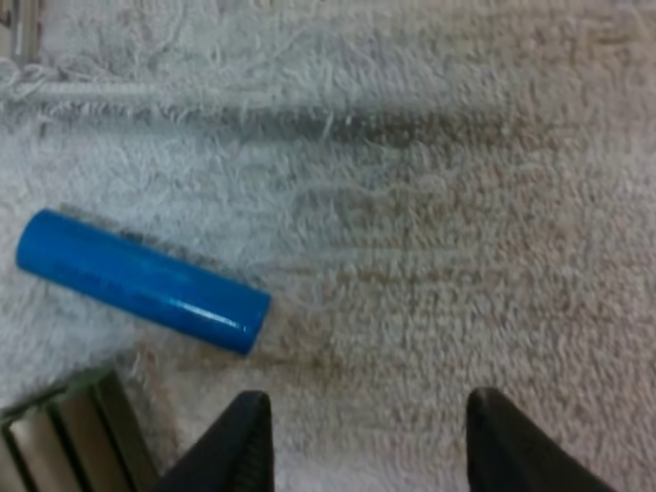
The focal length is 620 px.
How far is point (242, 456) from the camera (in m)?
0.083
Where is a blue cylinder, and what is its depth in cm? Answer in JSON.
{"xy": [210, 308], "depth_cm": 16.2}
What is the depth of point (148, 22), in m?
0.171
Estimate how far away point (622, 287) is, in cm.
17.5
